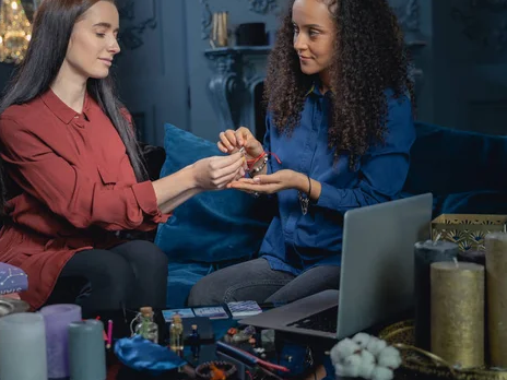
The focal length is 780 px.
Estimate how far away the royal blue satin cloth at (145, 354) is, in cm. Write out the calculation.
Endpoints: (114, 342), (179, 369)
Physical size ≈ 12.5 cm
Size in the image = √((179 - 114)² + (369 - 342)²) = 70 px
Depth = focal length · physical size / size in the image = 780 · 12.5 / 70 = 139.3 cm
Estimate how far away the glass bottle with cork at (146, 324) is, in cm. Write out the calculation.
Endpoints: (148, 306), (148, 340)
Physical size ≈ 6.7 cm
Size in the image = 340 - 306 = 34 px
Depth = focal length · physical size / size in the image = 780 · 6.7 / 34 = 153.7 cm
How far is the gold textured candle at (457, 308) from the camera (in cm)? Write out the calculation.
Endpoints: (457, 261), (457, 367)
Physical size ≈ 16.6 cm
Size in the image = 367 - 261 = 106 px
Depth = focal length · physical size / size in the image = 780 · 16.6 / 106 = 122.2 cm
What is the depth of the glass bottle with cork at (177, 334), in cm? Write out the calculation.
Endpoints: (176, 313), (177, 353)
Physical size ≈ 7.7 cm
Size in the image = √((177 - 176)² + (353 - 313)²) = 40 px
Depth = focal length · physical size / size in the image = 780 · 7.7 / 40 = 150.2 cm
